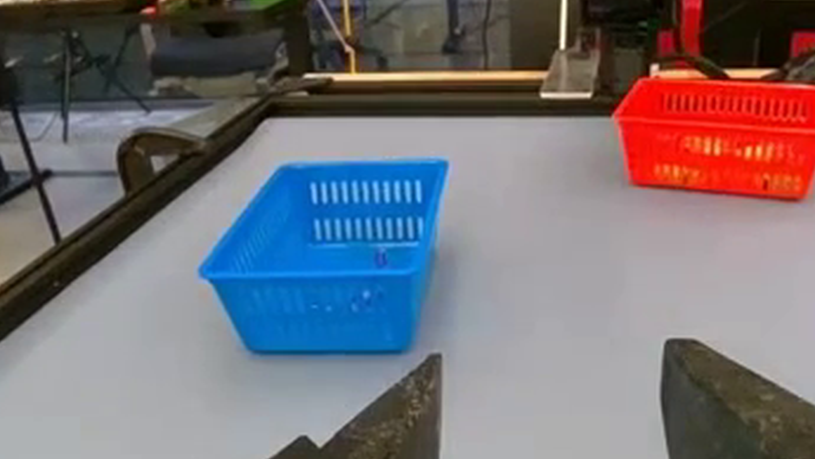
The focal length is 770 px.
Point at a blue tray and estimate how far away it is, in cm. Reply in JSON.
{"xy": [324, 311], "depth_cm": 38.6}
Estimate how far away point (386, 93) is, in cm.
79.9
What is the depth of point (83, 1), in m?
1.94
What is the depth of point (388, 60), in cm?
330.6
